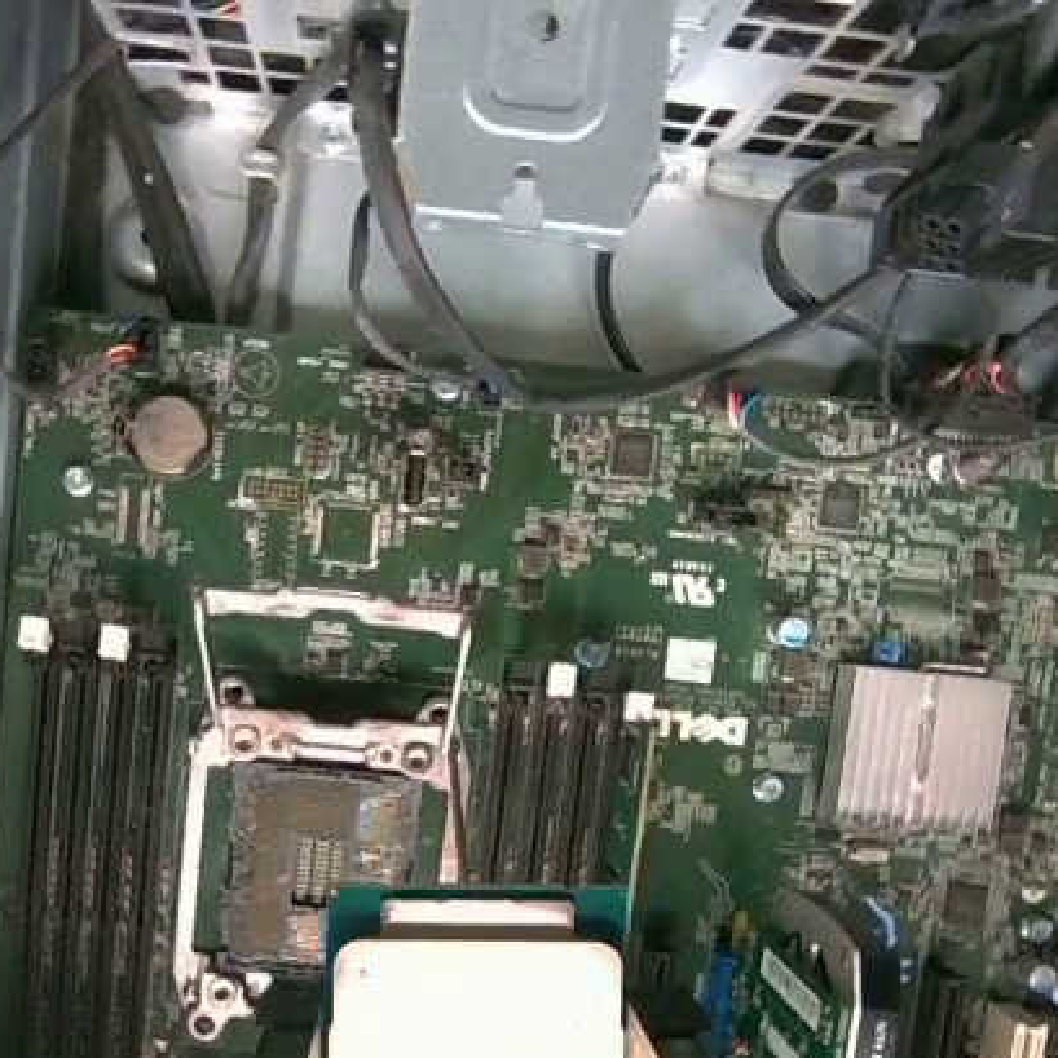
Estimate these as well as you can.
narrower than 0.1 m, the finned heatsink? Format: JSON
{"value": true}
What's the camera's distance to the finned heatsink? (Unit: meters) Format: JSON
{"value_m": 0.277}
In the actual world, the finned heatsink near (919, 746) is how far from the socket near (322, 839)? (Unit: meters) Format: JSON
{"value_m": 0.165}
